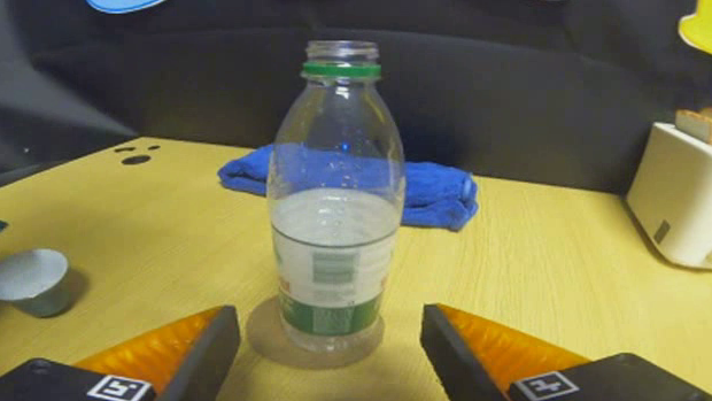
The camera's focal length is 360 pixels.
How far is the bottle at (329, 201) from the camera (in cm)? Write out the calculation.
Actual size ≈ 6.9 cm
Edges: (267, 201), (404, 201)
Size in the image = 404 - 267 = 137 px
Depth = focal length · actual size / size in the image = 360 · 6.9 / 137 = 18.1 cm
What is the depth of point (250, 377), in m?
0.209
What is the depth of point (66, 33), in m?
0.586
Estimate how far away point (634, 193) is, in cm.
40.2
